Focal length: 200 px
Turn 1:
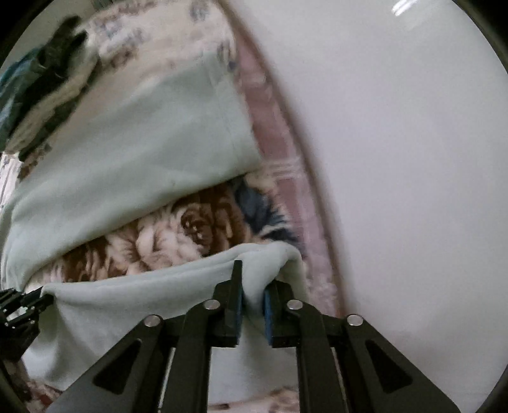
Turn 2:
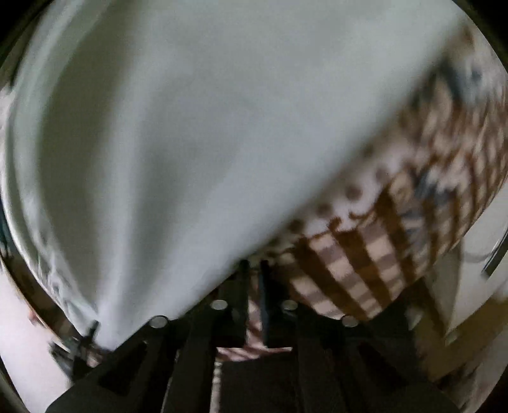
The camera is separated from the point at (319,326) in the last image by 6.8 centimeters.
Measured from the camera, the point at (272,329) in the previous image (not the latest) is 6.7 centimeters away.
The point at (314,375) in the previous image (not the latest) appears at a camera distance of 4.2 centimeters.
